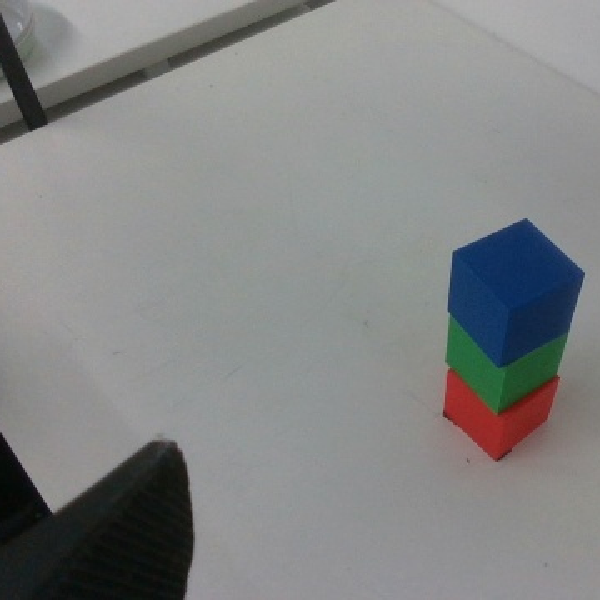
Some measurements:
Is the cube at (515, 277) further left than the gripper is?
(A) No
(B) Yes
(A) No
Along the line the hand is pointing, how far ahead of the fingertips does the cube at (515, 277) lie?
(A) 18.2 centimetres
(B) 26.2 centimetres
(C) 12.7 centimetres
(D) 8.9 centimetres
(B) 26.2 centimetres
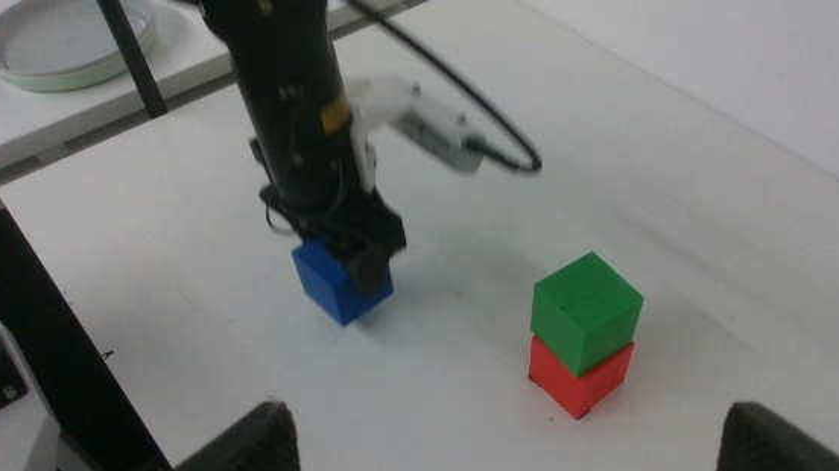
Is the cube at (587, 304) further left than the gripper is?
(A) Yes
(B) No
(B) No
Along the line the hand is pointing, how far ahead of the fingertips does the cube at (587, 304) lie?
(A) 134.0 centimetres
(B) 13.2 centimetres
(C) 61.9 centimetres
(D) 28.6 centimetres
(D) 28.6 centimetres
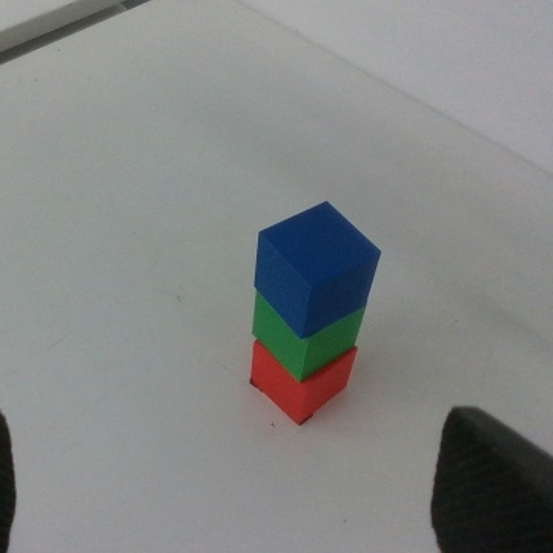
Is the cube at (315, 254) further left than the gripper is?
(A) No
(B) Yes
(A) No
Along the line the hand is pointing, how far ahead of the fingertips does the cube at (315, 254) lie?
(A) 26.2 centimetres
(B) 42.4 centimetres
(A) 26.2 centimetres
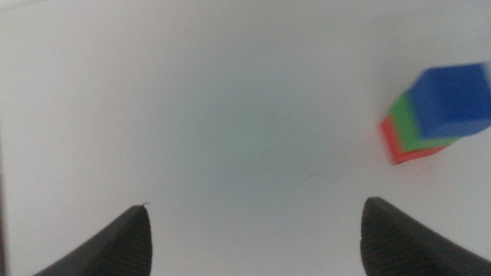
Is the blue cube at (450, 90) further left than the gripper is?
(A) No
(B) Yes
(A) No
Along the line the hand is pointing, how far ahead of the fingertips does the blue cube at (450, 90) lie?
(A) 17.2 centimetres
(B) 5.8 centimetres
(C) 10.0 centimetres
(A) 17.2 centimetres
